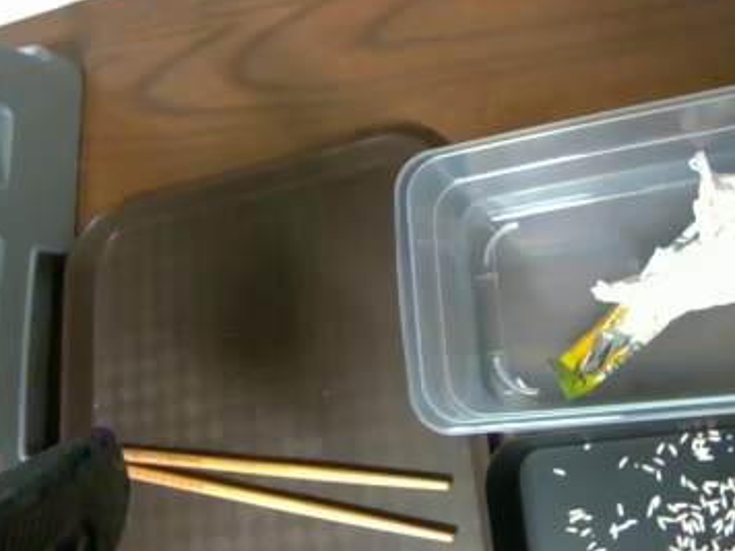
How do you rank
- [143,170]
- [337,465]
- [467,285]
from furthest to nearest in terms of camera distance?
[143,170], [337,465], [467,285]

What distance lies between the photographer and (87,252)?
1.729 feet

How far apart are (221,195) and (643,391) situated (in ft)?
1.021

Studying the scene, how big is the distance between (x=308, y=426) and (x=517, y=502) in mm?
138

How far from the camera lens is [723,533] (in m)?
0.324

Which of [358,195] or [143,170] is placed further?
[143,170]

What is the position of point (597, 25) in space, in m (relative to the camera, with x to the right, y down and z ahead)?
(0.144, -0.157, 0.398)

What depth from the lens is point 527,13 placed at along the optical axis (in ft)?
1.376

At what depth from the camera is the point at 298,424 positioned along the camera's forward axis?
1.426 ft

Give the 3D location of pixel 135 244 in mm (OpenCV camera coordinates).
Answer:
(-168, -24, 514)

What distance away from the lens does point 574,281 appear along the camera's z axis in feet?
1.218

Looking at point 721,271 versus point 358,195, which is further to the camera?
point 358,195

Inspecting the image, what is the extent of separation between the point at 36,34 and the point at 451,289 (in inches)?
18.63

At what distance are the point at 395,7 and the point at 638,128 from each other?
0.220m

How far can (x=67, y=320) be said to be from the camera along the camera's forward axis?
20.33 inches

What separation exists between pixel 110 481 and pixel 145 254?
43.5 cm

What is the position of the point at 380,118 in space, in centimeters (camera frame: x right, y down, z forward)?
(1.0, -10.6, 45.0)

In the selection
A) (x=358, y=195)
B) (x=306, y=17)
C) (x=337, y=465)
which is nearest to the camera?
(x=337, y=465)

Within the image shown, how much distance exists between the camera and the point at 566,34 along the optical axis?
1.332 feet

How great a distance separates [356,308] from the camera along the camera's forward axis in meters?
0.432

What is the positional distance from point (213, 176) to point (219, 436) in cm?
18.2

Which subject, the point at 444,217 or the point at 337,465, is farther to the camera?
the point at 337,465

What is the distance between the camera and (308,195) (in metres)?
0.461
